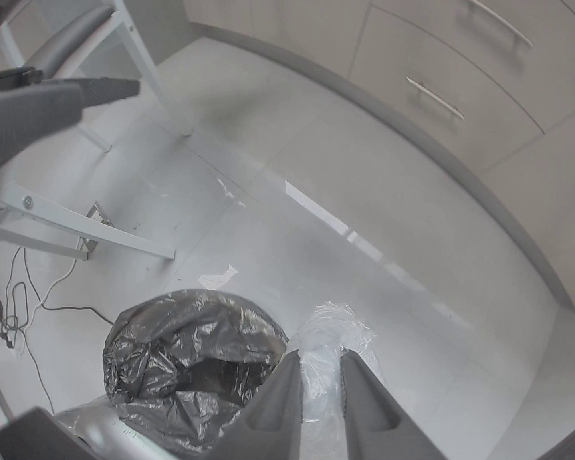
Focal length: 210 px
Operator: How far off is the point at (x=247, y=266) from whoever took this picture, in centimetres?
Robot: About 49.0 centimetres
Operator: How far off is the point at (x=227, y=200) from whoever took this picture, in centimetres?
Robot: About 53.4 centimetres
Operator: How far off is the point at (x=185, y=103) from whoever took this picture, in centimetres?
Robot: About 63.5 centimetres
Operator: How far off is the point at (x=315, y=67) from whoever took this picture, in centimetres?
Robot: About 58.0 centimetres
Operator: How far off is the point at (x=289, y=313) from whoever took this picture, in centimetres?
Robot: About 45.9 centimetres
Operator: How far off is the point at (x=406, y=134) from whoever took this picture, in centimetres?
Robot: About 55.9 centimetres
